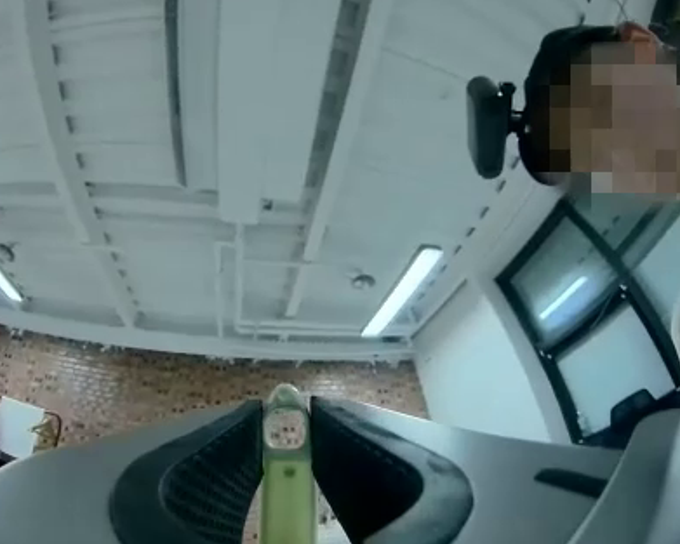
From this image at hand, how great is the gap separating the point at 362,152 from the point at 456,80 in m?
0.778

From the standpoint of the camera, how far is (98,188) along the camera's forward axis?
4.643 ft

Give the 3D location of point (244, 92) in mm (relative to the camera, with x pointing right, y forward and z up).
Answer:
(-410, 1031, 846)

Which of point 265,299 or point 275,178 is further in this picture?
point 265,299

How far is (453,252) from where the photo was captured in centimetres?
270.0

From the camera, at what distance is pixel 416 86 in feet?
4.787

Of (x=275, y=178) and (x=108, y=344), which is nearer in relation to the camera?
(x=275, y=178)

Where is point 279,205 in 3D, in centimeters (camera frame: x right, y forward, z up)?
(-44.7, 191.7, 50.4)

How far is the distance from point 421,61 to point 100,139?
82.90 inches

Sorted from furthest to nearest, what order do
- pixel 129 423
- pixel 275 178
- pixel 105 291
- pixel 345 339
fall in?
pixel 345 339
pixel 105 291
pixel 129 423
pixel 275 178

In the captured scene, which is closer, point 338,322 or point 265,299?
point 265,299

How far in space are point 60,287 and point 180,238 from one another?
183.5 cm

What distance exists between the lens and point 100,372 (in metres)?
1.921

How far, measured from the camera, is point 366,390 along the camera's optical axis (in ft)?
9.570

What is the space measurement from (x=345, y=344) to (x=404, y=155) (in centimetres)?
220.3

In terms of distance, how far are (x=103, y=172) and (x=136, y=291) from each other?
1410 mm

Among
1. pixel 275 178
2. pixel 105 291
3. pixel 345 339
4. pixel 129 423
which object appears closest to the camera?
pixel 275 178

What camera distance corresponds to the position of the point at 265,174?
53.51 inches

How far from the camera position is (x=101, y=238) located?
1.647m

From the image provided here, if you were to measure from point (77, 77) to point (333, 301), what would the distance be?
2934 millimetres

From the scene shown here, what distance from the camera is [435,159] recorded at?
6.156 ft

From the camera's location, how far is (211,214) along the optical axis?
182.0cm

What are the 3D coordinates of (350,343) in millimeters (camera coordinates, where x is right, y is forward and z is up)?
(142, 3212, -872)
